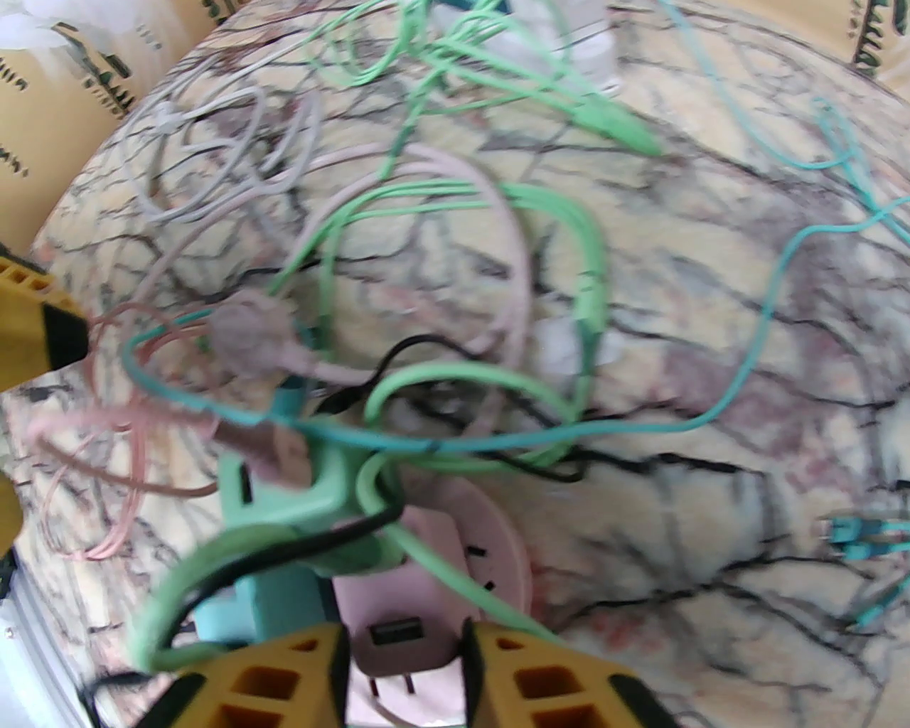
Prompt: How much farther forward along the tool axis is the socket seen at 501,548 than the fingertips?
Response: ~50 millimetres

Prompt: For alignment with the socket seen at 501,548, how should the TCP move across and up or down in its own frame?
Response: right: 29 millimetres and down: 40 millimetres

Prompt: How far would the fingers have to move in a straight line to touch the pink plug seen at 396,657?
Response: ~15 millimetres

